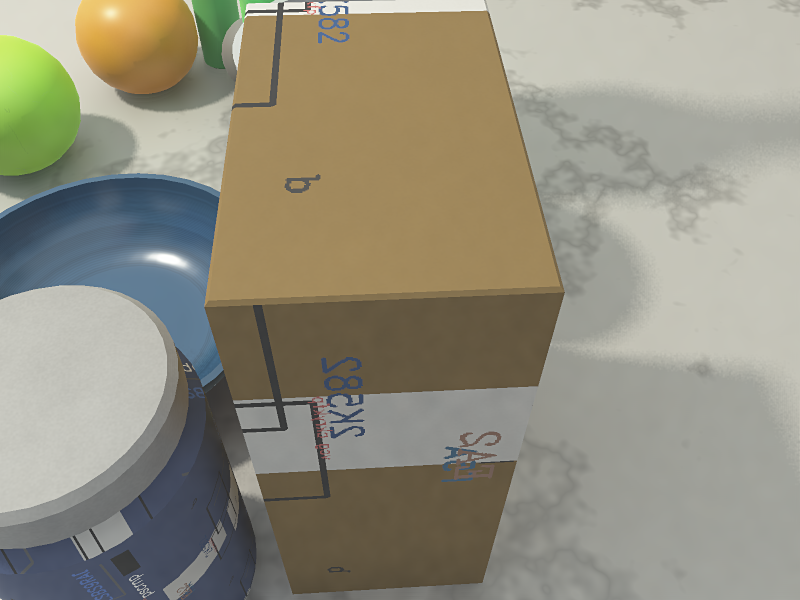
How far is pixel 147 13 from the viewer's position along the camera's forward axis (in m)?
0.380

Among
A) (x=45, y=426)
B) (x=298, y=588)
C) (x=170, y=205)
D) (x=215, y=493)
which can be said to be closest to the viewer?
(x=45, y=426)

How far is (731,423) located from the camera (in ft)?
0.944

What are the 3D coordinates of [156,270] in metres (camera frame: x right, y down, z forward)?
(-0.110, -0.013, 0.330)

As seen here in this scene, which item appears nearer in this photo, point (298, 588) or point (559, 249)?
point (298, 588)

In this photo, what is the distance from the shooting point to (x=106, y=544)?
15.8cm

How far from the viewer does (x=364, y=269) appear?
0.434ft

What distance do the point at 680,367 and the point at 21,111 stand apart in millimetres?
314

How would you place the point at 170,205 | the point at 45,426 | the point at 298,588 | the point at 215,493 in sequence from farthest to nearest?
1. the point at 170,205
2. the point at 298,588
3. the point at 215,493
4. the point at 45,426

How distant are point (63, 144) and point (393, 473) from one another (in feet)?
0.895

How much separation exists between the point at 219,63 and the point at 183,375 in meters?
0.313

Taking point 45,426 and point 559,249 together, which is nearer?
point 45,426

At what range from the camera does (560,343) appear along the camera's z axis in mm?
312

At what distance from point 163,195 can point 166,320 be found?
5.9cm

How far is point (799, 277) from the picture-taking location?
33.7 cm

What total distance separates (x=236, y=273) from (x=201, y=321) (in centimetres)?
18.9

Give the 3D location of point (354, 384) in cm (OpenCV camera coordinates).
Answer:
(-0.9, 1.7, 14.9)

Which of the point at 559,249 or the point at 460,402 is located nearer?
the point at 460,402

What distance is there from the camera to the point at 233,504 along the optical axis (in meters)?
0.210

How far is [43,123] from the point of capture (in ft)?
1.131

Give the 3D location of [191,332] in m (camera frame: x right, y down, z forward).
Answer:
(-0.088, 0.014, 0.308)

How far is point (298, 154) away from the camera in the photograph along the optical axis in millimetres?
153

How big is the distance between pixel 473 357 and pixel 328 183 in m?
0.045
